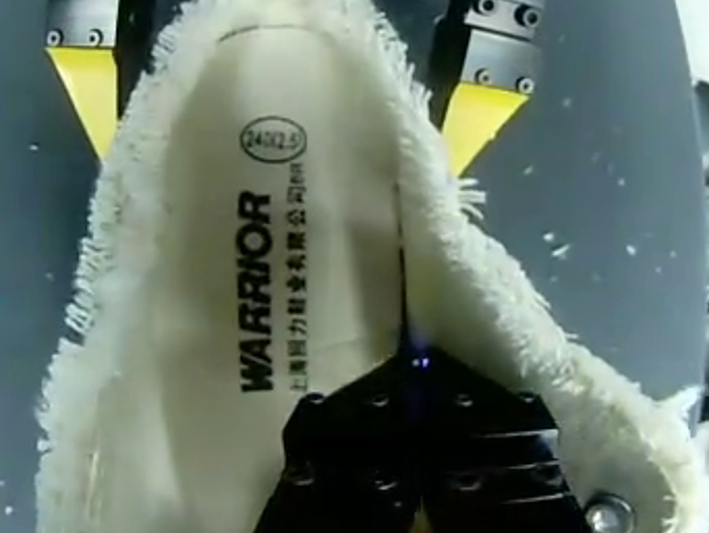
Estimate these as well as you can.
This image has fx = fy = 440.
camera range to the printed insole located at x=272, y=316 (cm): 10.6
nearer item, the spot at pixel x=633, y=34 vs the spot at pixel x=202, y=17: spot at pixel x=202, y=17
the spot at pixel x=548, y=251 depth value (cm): 15.3
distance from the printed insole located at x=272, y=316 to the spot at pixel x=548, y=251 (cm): 10.5
